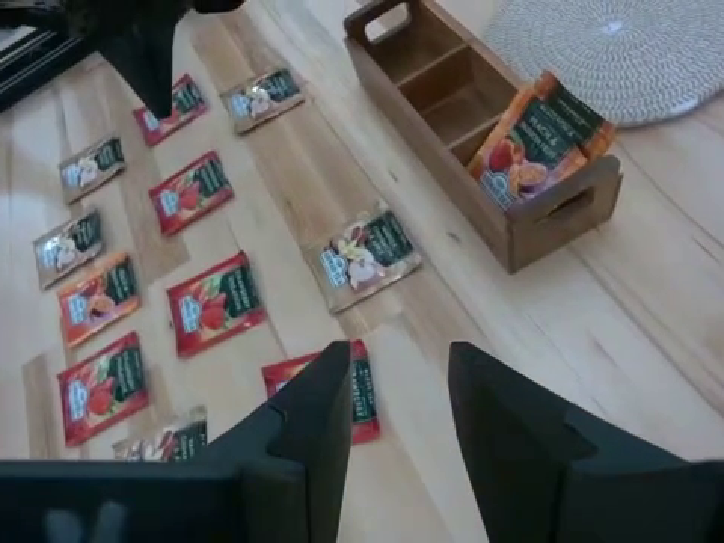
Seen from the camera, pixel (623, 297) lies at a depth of 0.304 m.
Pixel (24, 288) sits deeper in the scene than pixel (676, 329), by 0.179 m.
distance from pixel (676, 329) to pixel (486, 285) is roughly 0.113 m
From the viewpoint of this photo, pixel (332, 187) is 0.411 m away.
